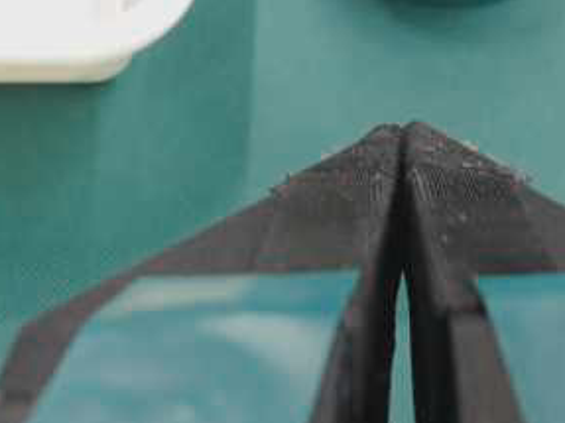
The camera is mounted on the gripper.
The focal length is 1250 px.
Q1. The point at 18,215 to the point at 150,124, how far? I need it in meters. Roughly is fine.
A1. It comes to 0.04 meters.

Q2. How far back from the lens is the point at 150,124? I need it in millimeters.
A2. It's about 314 millimeters away.

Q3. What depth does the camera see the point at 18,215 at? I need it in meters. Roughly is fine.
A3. It's roughly 0.30 meters from the lens.

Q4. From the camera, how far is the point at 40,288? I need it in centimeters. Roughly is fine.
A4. Around 29 centimeters.

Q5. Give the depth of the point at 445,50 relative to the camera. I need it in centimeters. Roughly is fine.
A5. About 33 centimeters.

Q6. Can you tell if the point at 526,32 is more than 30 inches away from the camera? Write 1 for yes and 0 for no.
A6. 0

